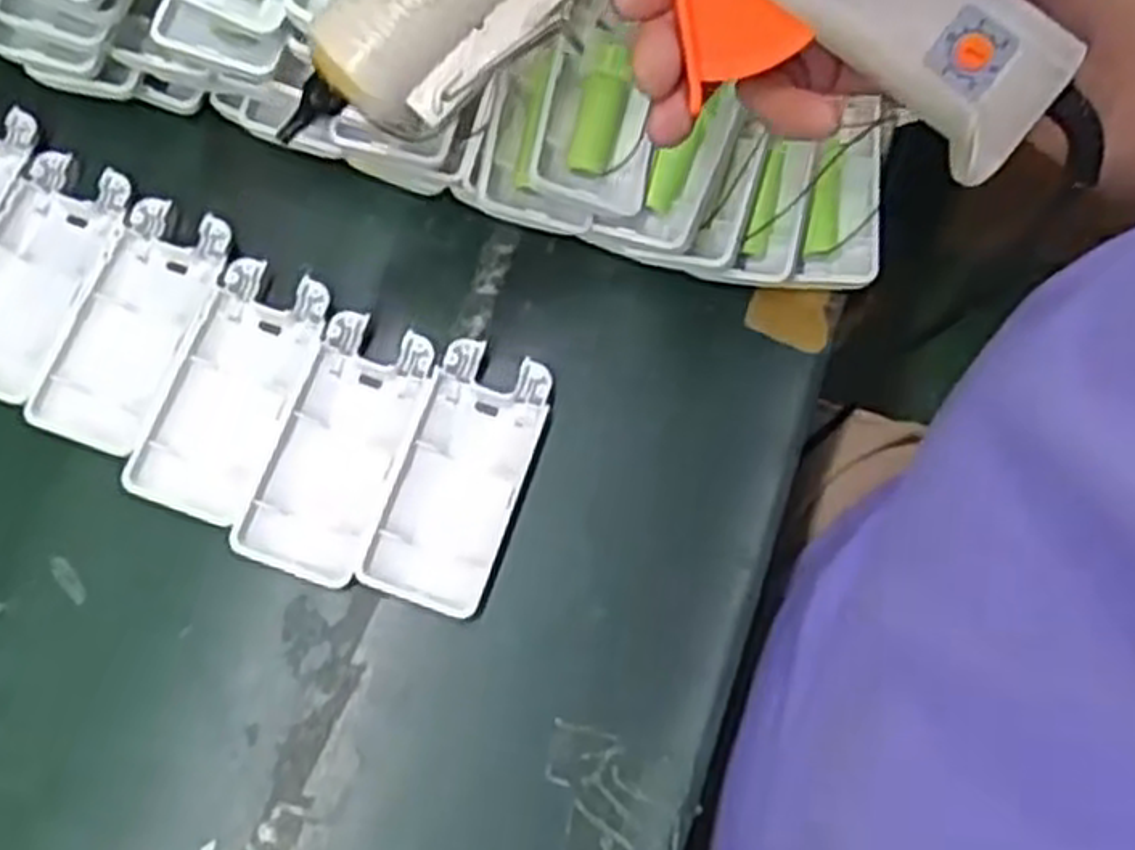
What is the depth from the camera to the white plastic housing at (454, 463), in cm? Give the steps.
Opposite edges: (527, 358), (428, 610)
Real span across the view: about 9.7 cm
Span in the image = sqrt((527 - 428)^2 + (610 - 358)^2) = 271 px
Focal length: about 1130 px
Depth = focal length * real span / span in the image = 1130 * 9.7 / 271 = 40.4 cm
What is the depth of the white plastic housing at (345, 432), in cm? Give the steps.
Opposite edges: (410, 330), (296, 577)
Real span across the view: about 9.8 cm
Span in the image = sqrt((410 - 296)^2 + (577 - 330)^2) = 272 px
Depth = focal length * real span / span in the image = 1130 * 9.8 / 272 = 40.7 cm
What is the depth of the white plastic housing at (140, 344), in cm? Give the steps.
Opposite edges: (208, 214), (86, 446)
Real span across the view: about 9.7 cm
Span in the image = sqrt((208 - 86)^2 + (446 - 214)^2) = 262 px
Depth = focal length * real span / span in the image = 1130 * 9.7 / 262 = 41.8 cm
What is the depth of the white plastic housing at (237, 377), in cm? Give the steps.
Opposite edges: (307, 277), (187, 516)
Real span across the view: about 9.8 cm
Span in the image = sqrt((307 - 187)^2 + (516 - 277)^2) = 267 px
Depth = focal length * real span / span in the image = 1130 * 9.8 / 267 = 41.5 cm
